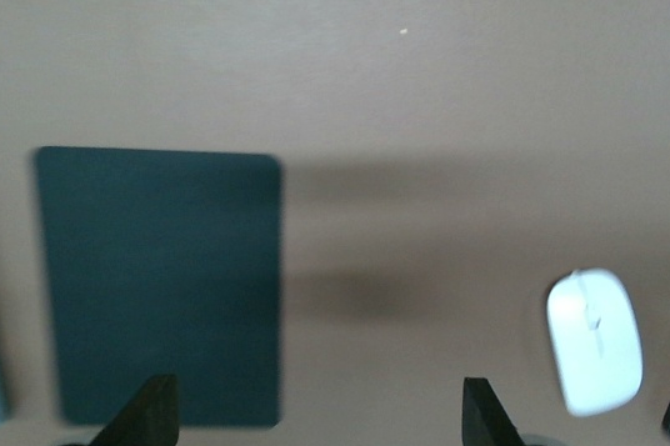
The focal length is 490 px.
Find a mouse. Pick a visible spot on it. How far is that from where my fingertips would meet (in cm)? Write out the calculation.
Where the fingertips would meet: pixel (321, 388), depth ≈ 16.4 cm
Mouse: pixel (595, 340), depth ≈ 34.4 cm
Forward = object depth - fingertip depth = 34.4 - 16.4 = 18.0 cm
Right of the fingertips ≈ 18.5 cm
Down from the fingertips ≈ 3.4 cm
Straight-line distance = √(forward² + right² + down²) = √(18.0² + 18.5² + 3.4²) = 26.0 cm
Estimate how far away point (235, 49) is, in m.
0.305
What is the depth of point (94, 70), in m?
0.303
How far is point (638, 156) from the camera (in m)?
0.334
